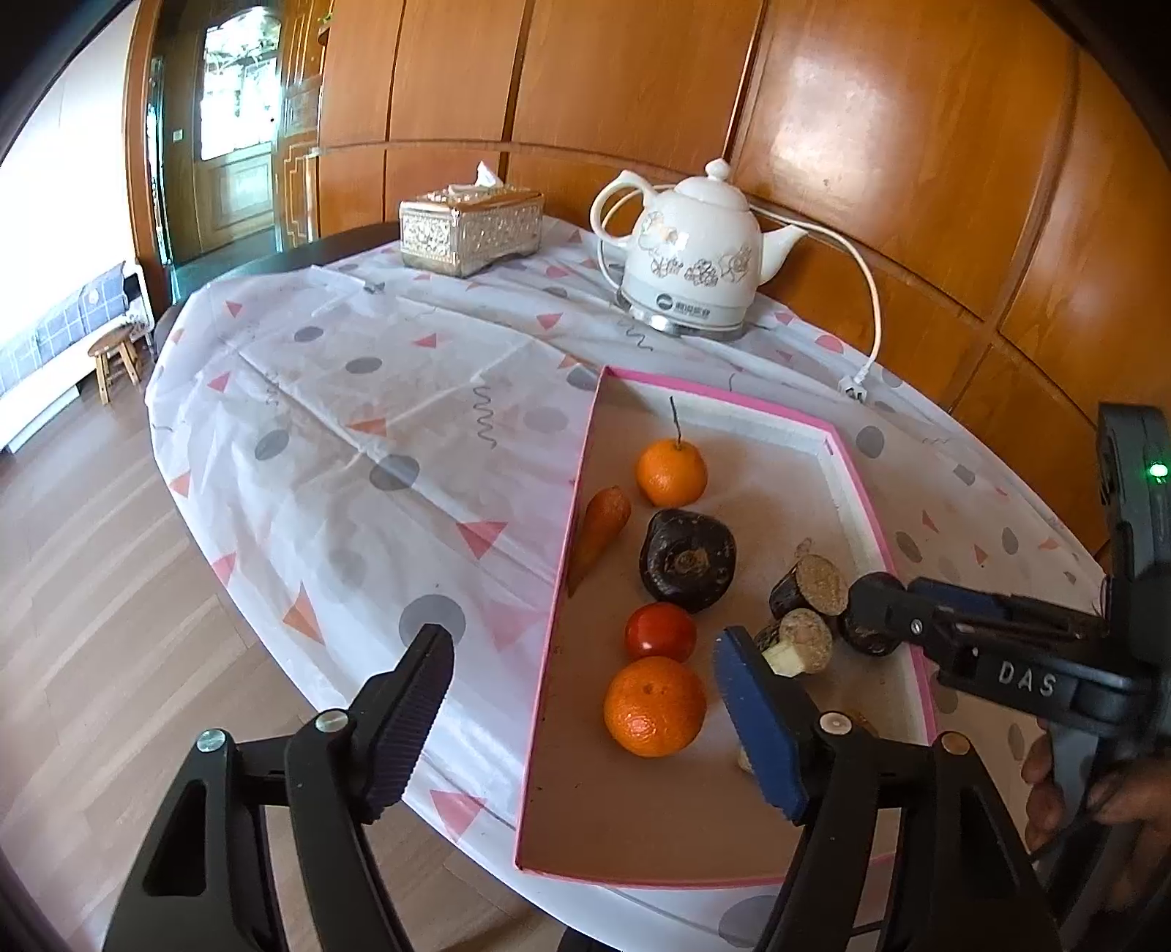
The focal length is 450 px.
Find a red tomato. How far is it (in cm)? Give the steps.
Location: (659, 632)
Edges: (624, 631), (697, 633)
Size in pixels = √((697 - 624)² + (633 - 631)²) = 73 px
Real size ≈ 3.1 cm
Distance = focal length · real size / size in pixels = 450 · 3.1 / 73 = 19.1 cm
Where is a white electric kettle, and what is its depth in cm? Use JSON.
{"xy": [692, 257], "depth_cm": 38.1}
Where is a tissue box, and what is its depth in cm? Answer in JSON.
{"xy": [473, 228], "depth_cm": 44.6}
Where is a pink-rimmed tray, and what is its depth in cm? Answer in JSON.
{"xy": [568, 543], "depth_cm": 19.6}
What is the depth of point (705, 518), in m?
0.21
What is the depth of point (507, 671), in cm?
18.2
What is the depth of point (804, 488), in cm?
29.4
